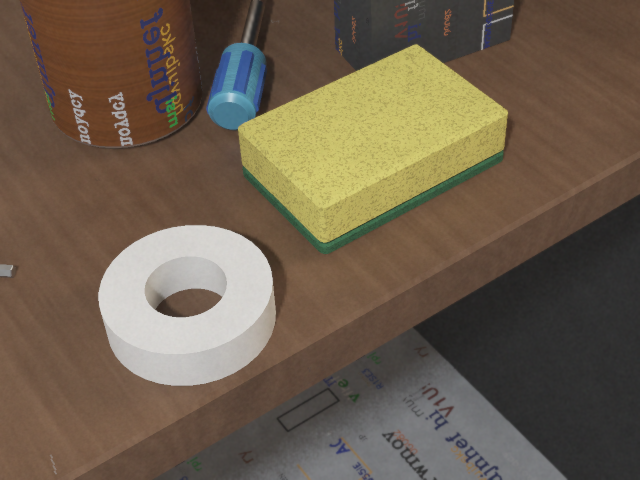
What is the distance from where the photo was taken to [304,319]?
43.4 cm

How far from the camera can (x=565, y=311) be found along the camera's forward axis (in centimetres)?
113.0

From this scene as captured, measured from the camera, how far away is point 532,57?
0.550 meters

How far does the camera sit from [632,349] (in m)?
1.060

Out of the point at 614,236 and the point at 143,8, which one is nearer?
the point at 143,8

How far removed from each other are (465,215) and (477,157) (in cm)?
2.8

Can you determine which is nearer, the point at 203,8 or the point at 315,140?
the point at 315,140

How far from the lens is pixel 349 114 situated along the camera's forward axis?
476 millimetres

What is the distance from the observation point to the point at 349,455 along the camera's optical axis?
131.9 centimetres

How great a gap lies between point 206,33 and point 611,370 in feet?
2.242

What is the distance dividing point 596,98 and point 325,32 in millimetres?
144

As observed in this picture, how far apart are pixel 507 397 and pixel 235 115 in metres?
0.891

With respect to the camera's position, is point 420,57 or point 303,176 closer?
point 303,176

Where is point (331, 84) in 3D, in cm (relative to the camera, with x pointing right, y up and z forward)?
(0.5, 7.0, 49.2)

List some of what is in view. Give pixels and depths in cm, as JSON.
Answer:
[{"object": "sponge", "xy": [371, 146], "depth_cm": 46.1}]

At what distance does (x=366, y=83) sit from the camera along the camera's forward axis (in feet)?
1.612

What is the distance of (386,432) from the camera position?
1341 millimetres

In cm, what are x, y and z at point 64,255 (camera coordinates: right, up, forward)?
(-10.9, -0.7, 46.4)
